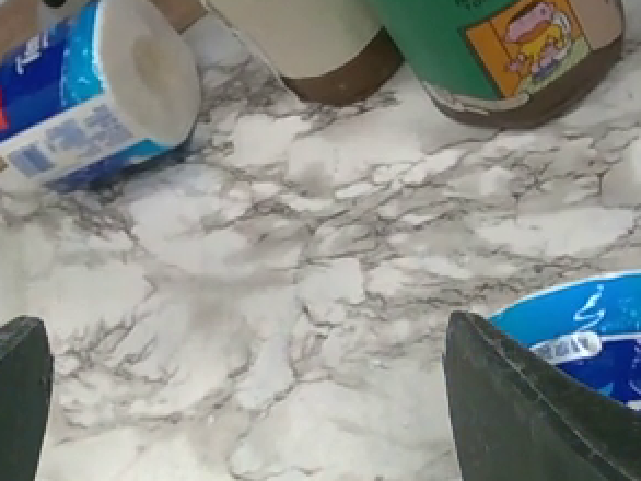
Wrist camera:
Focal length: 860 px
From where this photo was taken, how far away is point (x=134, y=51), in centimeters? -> The depth is 55.6 cm.
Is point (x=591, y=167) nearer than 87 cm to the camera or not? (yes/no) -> yes
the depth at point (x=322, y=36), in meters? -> About 0.486 m.
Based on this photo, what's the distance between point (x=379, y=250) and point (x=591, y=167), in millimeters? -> Roughly 117 mm in a straight line.
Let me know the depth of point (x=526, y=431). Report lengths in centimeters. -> 10.2 cm, roughly.
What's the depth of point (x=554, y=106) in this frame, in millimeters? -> Roughly 436 mm from the viewpoint.
